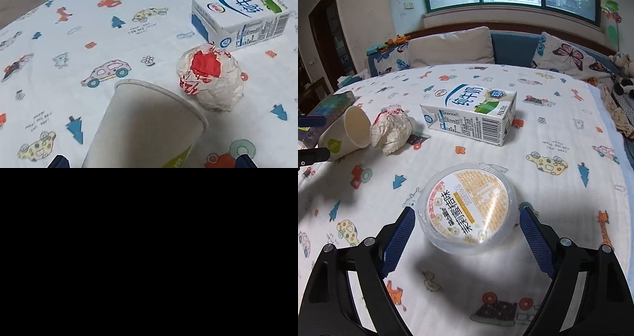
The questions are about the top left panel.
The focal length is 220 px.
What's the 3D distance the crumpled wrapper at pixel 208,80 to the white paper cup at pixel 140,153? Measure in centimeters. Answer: About 7.8 centimeters.
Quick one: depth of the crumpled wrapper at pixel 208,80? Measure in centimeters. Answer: About 16.0 centimeters.
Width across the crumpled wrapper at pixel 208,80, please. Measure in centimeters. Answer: About 6.4 centimeters.
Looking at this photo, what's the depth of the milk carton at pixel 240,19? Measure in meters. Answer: About 0.194 meters.
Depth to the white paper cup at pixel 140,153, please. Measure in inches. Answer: About 4.7 inches.
